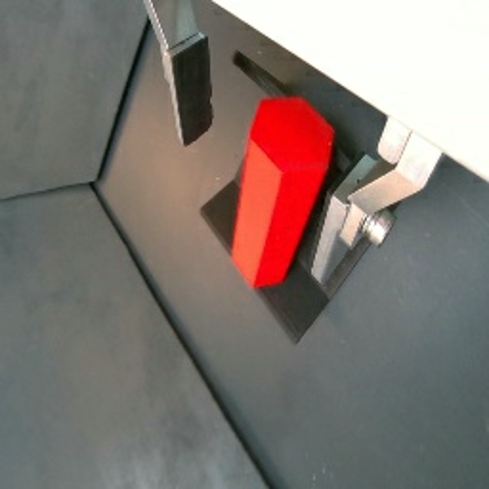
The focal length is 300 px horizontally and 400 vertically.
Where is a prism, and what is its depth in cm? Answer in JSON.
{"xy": [277, 186], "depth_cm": 16.0}
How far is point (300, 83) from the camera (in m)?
0.25
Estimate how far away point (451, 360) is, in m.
0.21
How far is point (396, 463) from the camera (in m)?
0.23
